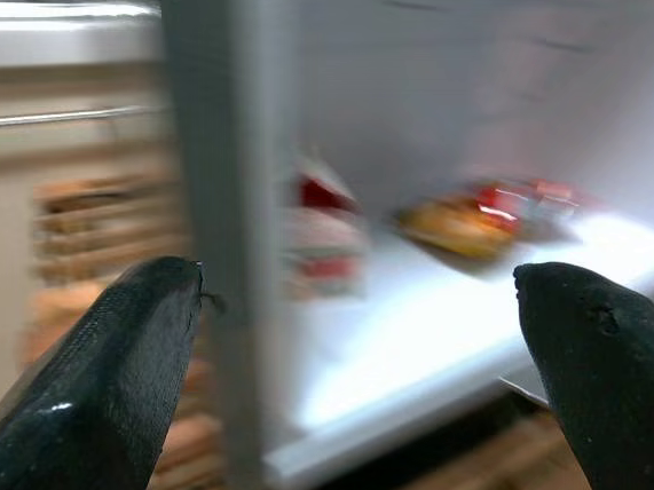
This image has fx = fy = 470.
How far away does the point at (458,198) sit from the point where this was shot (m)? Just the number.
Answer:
0.375
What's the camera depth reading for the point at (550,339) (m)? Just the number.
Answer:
0.089
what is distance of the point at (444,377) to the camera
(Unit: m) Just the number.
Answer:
0.277
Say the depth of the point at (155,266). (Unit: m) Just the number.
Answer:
0.086
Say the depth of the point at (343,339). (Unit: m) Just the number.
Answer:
0.291
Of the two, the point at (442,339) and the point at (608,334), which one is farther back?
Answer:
point at (442,339)
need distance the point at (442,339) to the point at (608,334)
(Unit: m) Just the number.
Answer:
0.231
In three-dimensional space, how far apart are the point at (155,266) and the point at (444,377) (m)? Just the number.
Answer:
0.229
